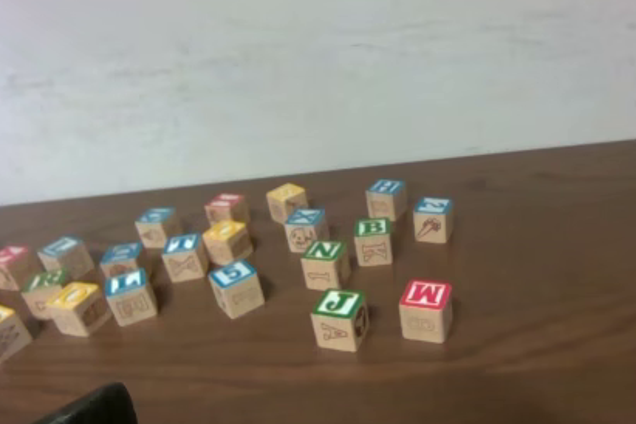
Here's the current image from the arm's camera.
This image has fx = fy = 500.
Planning a pinch grasp on the tan cube at x=79, y=307: how wide is it?
(1) 4.2 centimetres (2) 6.5 centimetres
-> 1
gripper aperture needed for the blue-faced cube at x=237, y=290?
(1) 2.0 centimetres (2) 3.3 centimetres (3) 1.1 centimetres
-> 2
Can you tell how far the blue-faced cube at x=237, y=290 is from the camera?
(1) 38.0 centimetres (2) 24.4 centimetres
-> 1
